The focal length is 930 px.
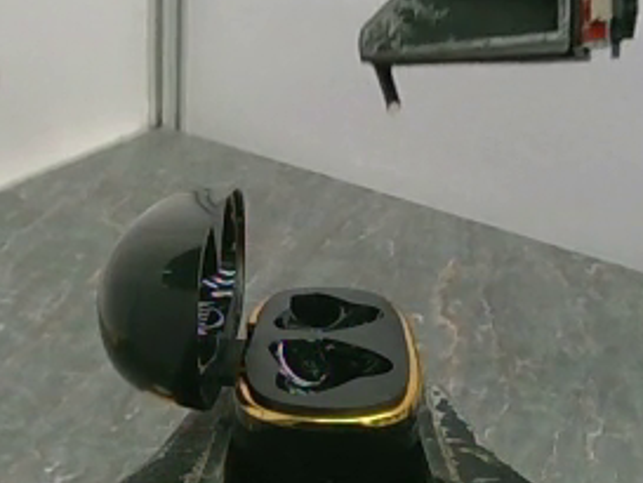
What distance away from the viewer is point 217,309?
115 millimetres

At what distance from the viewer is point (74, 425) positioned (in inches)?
20.92

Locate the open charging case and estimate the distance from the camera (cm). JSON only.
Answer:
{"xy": [319, 437], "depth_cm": 11.0}

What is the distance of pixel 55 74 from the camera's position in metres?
0.872

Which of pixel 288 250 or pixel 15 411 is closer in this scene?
pixel 15 411

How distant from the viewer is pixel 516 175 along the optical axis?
0.842 metres

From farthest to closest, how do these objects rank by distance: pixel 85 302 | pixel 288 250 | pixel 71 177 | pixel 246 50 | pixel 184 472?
pixel 246 50
pixel 71 177
pixel 288 250
pixel 85 302
pixel 184 472

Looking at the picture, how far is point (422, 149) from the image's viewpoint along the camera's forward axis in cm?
88.1

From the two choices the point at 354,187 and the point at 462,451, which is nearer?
the point at 462,451

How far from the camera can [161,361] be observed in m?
0.105

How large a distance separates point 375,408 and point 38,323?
0.551 metres

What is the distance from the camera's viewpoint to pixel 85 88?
912 millimetres

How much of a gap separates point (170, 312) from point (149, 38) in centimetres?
90.8

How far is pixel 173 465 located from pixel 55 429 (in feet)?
1.467

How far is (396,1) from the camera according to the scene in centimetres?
35.6

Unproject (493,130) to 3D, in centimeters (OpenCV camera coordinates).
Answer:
(15.6, -10.0, 83.8)

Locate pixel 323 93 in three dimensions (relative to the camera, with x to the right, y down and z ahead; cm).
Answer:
(0.3, -14.5, 91.5)

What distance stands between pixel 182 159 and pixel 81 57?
13.6cm
